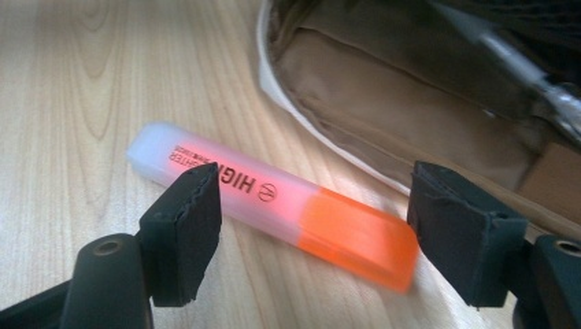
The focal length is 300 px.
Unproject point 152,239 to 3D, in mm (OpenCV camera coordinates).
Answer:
(-30, 16, 64)

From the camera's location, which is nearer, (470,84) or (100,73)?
(470,84)

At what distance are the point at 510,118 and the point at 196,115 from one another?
13.6 centimetres

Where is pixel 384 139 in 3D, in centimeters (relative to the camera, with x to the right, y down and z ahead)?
(3.8, -1.0, 12.0)

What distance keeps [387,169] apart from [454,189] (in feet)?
0.14

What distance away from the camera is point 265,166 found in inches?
4.51

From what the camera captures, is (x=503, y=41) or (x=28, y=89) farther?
(x=28, y=89)

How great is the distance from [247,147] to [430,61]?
9.2 centimetres

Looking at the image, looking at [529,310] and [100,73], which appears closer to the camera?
[529,310]

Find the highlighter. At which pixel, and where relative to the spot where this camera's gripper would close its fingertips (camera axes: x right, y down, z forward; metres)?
(274, 206), offset (-0.014, 0.009, -0.005)

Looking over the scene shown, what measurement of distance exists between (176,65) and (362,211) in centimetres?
12.1

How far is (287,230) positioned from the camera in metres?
0.11

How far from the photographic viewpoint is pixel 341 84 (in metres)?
0.13

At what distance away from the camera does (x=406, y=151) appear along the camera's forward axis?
0.12 meters

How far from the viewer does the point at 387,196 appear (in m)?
0.12

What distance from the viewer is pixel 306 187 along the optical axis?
10.9 centimetres

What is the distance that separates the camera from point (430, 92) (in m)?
0.13

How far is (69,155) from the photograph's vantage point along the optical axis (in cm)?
13.9
